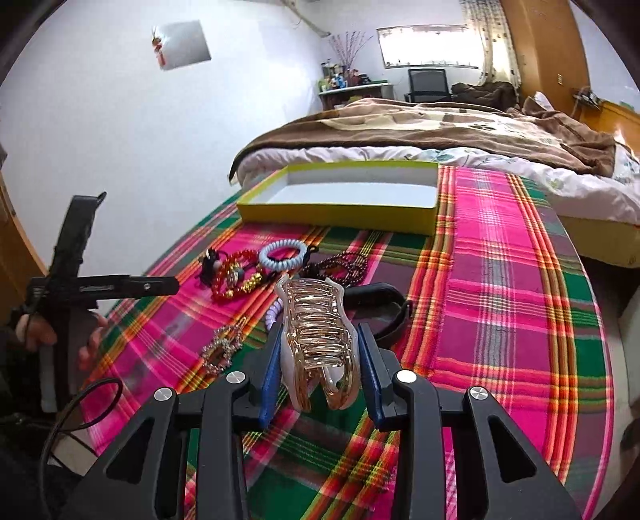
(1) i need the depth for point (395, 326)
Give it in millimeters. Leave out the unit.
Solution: 161
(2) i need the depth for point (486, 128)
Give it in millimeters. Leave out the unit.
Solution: 796
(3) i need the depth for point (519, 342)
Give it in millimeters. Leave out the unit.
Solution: 129
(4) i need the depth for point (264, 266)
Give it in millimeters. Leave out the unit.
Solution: 247
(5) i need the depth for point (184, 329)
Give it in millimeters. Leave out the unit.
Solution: 220
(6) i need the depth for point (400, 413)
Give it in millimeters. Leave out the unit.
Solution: 64
